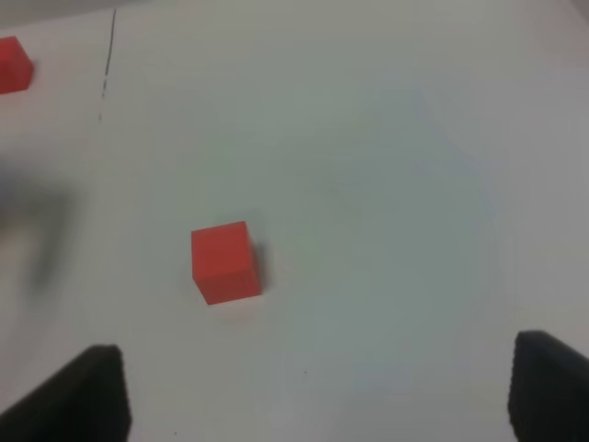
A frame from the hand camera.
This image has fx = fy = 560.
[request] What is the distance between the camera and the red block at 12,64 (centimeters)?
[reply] 55.7 cm
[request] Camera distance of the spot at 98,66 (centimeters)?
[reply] 59.3 cm
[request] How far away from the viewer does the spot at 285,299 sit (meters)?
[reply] 0.401 m
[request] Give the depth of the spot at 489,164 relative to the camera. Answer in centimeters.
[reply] 46.2 cm
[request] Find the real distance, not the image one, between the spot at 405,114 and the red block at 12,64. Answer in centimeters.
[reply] 38.5 cm
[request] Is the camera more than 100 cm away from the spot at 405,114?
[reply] no
